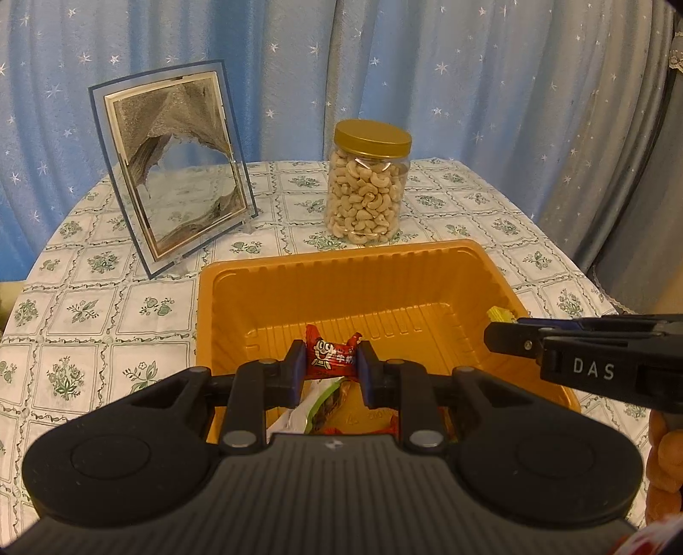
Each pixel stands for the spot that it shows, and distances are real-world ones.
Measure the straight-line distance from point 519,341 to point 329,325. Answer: 18.2 cm
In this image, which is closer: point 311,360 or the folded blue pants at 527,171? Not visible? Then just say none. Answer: none
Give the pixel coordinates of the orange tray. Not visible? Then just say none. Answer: 342,273
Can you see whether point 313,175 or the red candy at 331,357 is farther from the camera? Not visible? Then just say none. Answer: point 313,175
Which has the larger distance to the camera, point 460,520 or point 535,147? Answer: point 535,147
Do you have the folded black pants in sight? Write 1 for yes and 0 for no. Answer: 0
